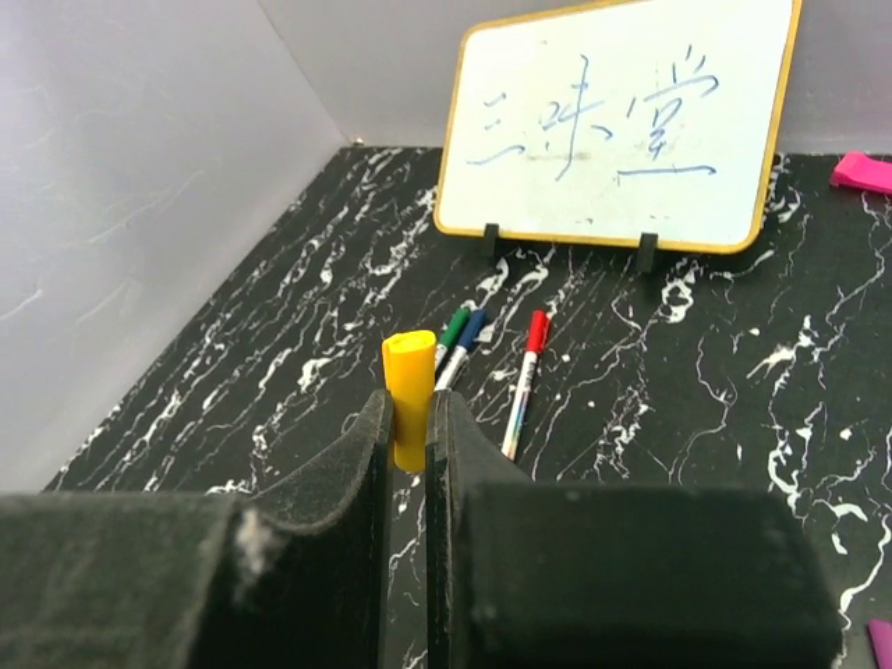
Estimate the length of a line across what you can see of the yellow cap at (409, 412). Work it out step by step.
Actual size ≈ 3.8 cm
Endpoints: (409, 332), (409, 471)
Apparent size = 471 − 332 = 139 px
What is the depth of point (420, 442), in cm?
14.4
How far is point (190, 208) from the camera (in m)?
0.707
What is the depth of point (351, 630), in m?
0.067
